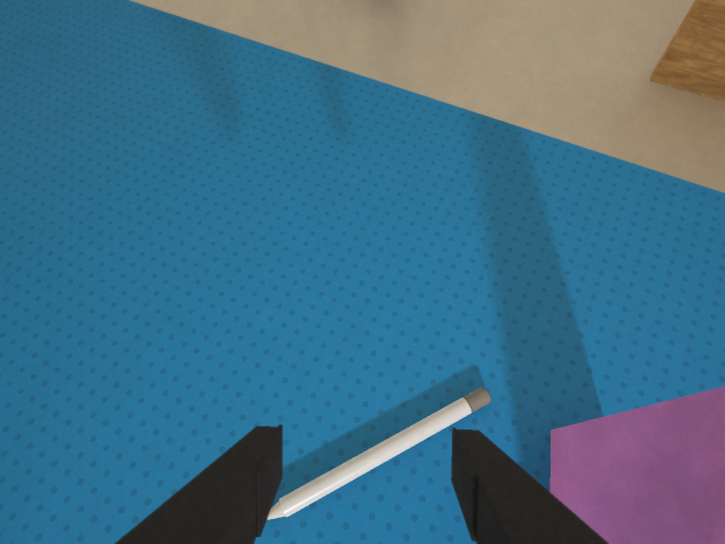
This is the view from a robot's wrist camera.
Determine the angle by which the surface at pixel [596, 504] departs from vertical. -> 13 deg
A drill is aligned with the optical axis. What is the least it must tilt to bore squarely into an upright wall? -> 61 deg
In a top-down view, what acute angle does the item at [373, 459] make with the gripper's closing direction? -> 28 deg
